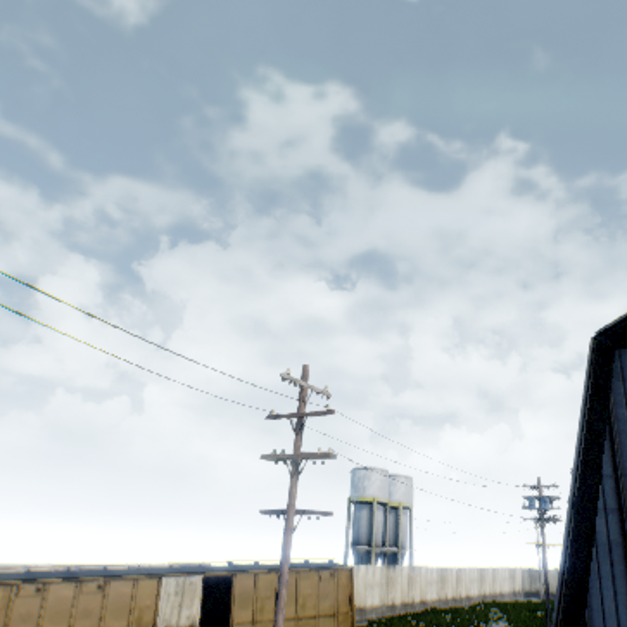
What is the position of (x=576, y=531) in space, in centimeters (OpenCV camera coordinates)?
(775, 632, 1559)

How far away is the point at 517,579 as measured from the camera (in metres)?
71.6

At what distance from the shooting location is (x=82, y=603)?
18.6 metres

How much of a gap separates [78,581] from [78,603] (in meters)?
0.64

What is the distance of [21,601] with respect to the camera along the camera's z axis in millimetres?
17985

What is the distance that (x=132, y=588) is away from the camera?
19413 mm

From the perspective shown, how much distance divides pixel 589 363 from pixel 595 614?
697 centimetres

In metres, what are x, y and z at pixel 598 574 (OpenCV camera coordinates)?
(8.05, 7.25, 14.91)

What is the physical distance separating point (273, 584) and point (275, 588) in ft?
0.46

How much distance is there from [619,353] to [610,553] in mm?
5832

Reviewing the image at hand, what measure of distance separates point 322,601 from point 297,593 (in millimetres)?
1145

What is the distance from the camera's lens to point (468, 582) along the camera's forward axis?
5890 cm

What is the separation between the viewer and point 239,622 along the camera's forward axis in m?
20.5

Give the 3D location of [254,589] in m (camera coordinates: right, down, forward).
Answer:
(-1.94, 10.12, 21.09)

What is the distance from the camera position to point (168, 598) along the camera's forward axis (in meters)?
29.1

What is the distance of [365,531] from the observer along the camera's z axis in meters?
57.2

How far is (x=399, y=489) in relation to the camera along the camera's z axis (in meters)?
62.6
